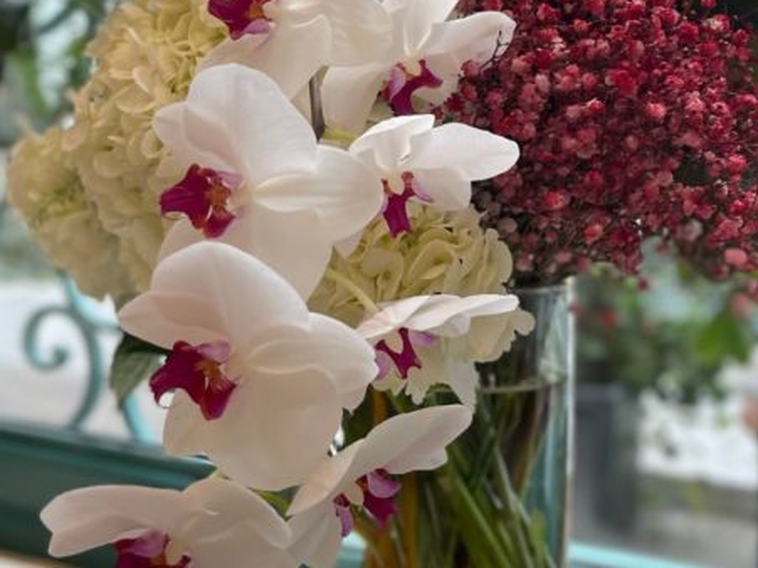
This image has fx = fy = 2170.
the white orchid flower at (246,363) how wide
110 mm.

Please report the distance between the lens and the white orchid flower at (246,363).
950 mm.

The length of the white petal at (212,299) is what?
76 mm.

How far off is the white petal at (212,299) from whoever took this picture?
934 mm.

